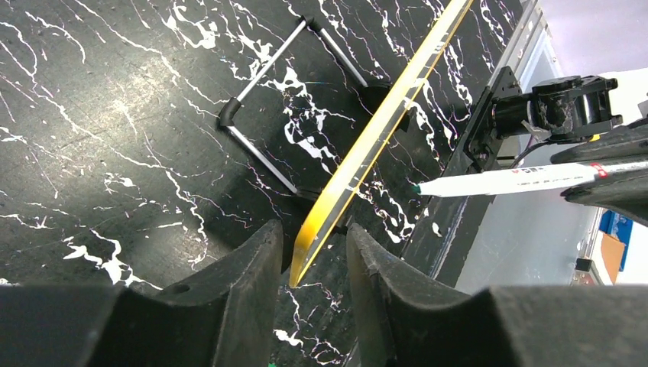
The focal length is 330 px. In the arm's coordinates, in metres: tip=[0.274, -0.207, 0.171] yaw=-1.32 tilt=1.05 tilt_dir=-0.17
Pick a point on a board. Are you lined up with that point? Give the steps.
Board: pixel (338, 193)
Where the gripper would land, going straight down: (206, 213)
Offset right in the image: about -0.015 m (measured in the arm's xy plane; from this camera angle, the point appears right of the landing spot)
Offset up in the image: about 0.015 m
Image right, in the arm's axes = (cos(yaw), sin(yaw)) = (cos(-1.32), sin(-1.32)) = (0.248, -0.969)
Image up, in the arm's axes = (-sin(yaw), cos(yaw)) = (0.969, 0.248)
Move = offset right * image right + offset up * image up = -0.015 * (0.248, -0.969) + 0.015 * (0.969, 0.248) = (0.011, 0.018) m
New position = tip + move = (0.274, -0.207) + (0.011, 0.018) = (0.285, -0.189) m
Length of the move = sqrt(0.011^2 + 0.018^2) = 0.021 m
Lined up (within 0.02 m)? 0.021 >= 0.02, so no
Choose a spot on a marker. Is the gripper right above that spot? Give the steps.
Marker: pixel (554, 176)
Where the gripper would land, going straight down: (206, 213)
Offset right in the image: about 0.073 m
Offset up in the image: about 0.022 m
Image right, in the arm's axes = (cos(yaw), sin(yaw)) = (cos(-1.32), sin(-1.32)) = (0.248, -0.969)
Image up, in the arm's axes = (-sin(yaw), cos(yaw)) = (0.969, 0.248)
Move = offset right * image right + offset up * image up = 0.073 * (0.248, -0.969) + 0.022 * (0.969, 0.248) = (0.039, -0.065) m
New position = tip + move = (0.274, -0.207) + (0.039, -0.065) = (0.313, -0.272) m
Length of the move = sqrt(0.039^2 + (-0.065)^2) = 0.076 m
Lined up (within 0.02 m)? 0.076 >= 0.02, so no
